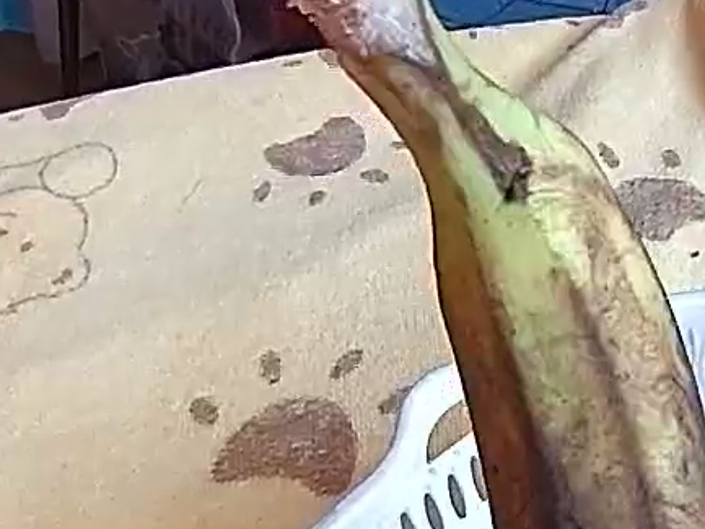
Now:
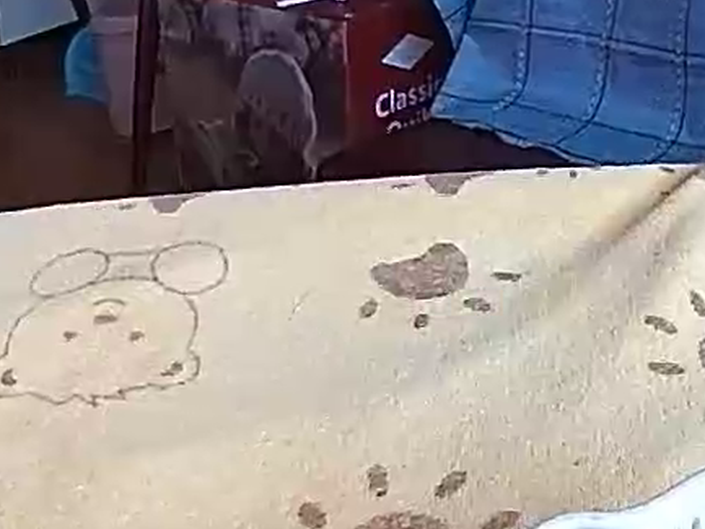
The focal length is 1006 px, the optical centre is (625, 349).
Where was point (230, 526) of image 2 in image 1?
[122, 430]
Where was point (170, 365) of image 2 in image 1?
[60, 272]
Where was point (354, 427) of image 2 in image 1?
[246, 314]
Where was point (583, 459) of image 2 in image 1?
hidden
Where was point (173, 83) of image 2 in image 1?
[95, 4]
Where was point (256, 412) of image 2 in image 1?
[147, 309]
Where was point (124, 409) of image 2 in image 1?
[15, 322]
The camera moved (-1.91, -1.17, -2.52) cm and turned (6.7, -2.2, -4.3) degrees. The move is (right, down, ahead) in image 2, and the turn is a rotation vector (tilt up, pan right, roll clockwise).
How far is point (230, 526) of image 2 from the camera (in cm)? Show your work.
In image 1: (122, 430)
Lens distortion: too large to triangulate
Depth by eye ≈ 32.2 cm
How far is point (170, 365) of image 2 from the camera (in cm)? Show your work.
In image 1: (60, 272)
Lens distortion: too large to triangulate
Depth by eye ≈ 38.7 cm
